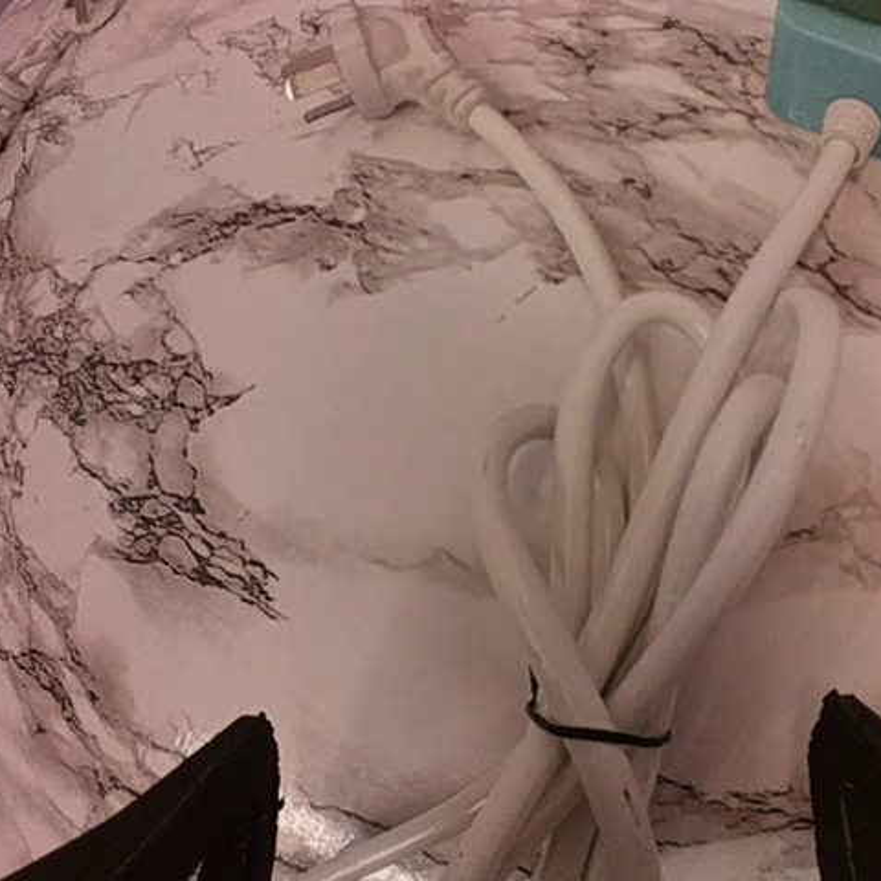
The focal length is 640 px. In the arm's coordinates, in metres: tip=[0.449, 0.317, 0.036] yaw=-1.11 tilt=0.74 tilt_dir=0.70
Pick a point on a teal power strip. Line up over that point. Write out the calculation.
Teal power strip: at (832, 55)
Spot straight below the gripper: (537, 757)
Error right in the picture ≈ 0.068 m
Error up in the picture ≈ 0.132 m
Picture right, in the arm's axes = (cos(yaw), sin(yaw)) = (cos(-1.11), sin(-1.11)) = (0.445, -0.896)
Picture up, in the arm's axes = (-sin(yaw), cos(yaw)) = (0.896, 0.445)
Move = error right * picture right + error up * picture up = 0.068 * (0.445, -0.896) + 0.132 * (0.896, 0.445) = (0.149, -0.002) m
Target = tip + move = (0.449, 0.317) + (0.149, -0.002) = (0.598, 0.315) m
Length of the move = sqrt(0.149^2 + (-0.002)^2) = 0.149 m
Lined up before moving (within 0.02 m)? 0.149 >= 0.02, so no
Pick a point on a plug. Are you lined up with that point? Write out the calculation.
Plug: at (384, 59)
Spot straight below the gripper: (537, 757)
Error right in the picture ≈ -0.041 m
Error up in the picture ≈ 0.163 m
Picture right, in the arm's axes = (cos(yaw), sin(yaw)) = (cos(-1.11), sin(-1.11)) = (0.445, -0.896)
Picture up, in the arm's axes = (-sin(yaw), cos(yaw)) = (0.896, 0.445)
Move = error right * picture right + error up * picture up = -0.041 * (0.445, -0.896) + 0.163 * (0.896, 0.445) = (0.128, 0.109) m
Target = tip + move = (0.449, 0.317) + (0.128, 0.109) = (0.577, 0.426) m
Length of the move = sqrt(0.128^2 + 0.109^2) = 0.168 m
Lined up (within 0.02 m)? 0.168 >= 0.02, so no
